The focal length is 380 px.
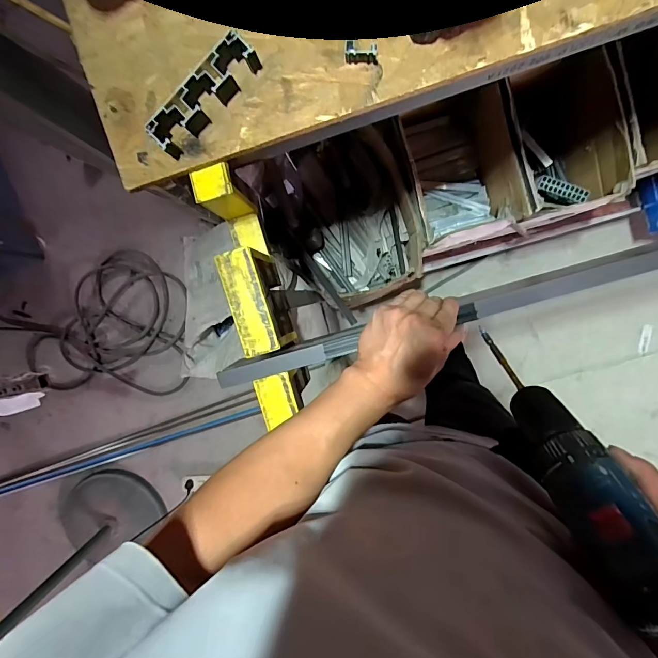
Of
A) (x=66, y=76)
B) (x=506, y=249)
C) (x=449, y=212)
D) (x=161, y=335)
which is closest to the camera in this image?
(x=66, y=76)

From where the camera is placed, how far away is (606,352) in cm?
125.6

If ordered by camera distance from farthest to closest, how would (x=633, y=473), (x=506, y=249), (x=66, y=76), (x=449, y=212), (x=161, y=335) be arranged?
(x=161, y=335), (x=506, y=249), (x=449, y=212), (x=66, y=76), (x=633, y=473)

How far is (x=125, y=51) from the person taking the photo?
0.42 metres

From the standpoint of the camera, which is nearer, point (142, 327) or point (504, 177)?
point (504, 177)

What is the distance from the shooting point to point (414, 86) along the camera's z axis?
399mm

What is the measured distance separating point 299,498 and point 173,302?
1.19 metres

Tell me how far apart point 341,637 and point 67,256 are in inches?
71.81

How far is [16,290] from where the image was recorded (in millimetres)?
1421

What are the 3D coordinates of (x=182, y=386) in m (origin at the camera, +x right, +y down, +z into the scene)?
(-0.548, 0.215, 1.431)

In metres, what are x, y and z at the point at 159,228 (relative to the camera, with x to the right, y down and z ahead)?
(-0.598, -0.354, 1.352)

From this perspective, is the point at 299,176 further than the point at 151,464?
No

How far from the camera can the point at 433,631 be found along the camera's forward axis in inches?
7.99

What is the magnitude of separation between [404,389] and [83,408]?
151.0cm

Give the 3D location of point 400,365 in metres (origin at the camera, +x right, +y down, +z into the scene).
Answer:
(0.070, 0.035, 0.374)

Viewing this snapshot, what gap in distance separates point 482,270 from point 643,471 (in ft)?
3.57

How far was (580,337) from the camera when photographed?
1236 millimetres

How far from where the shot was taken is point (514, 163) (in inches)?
30.58

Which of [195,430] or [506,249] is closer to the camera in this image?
[506,249]

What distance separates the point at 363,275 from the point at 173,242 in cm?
78.4

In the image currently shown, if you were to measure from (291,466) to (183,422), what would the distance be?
1284mm

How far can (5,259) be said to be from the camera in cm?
136.3

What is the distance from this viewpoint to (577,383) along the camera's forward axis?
1272 millimetres
